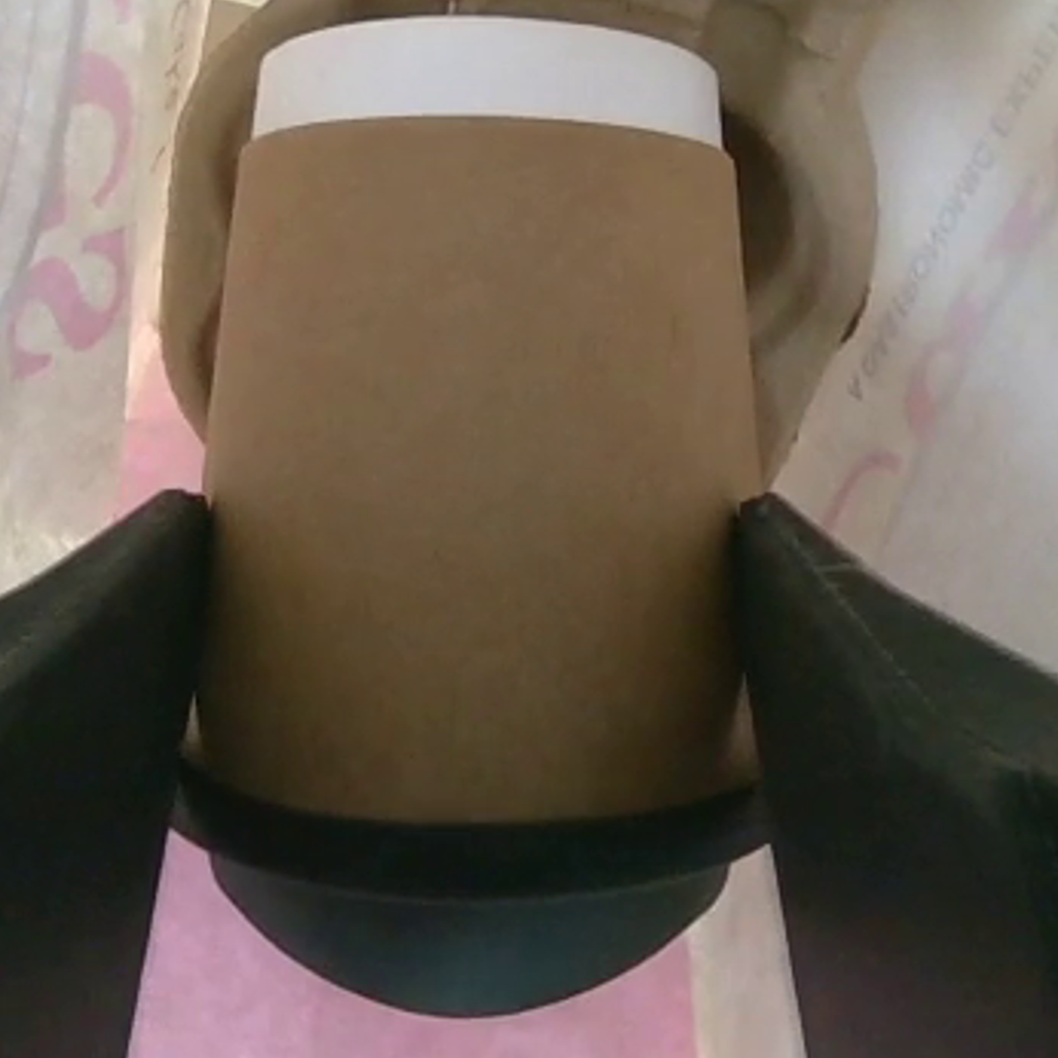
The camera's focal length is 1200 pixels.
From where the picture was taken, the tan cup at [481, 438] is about 12cm away.
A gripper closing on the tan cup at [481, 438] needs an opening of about 6cm.
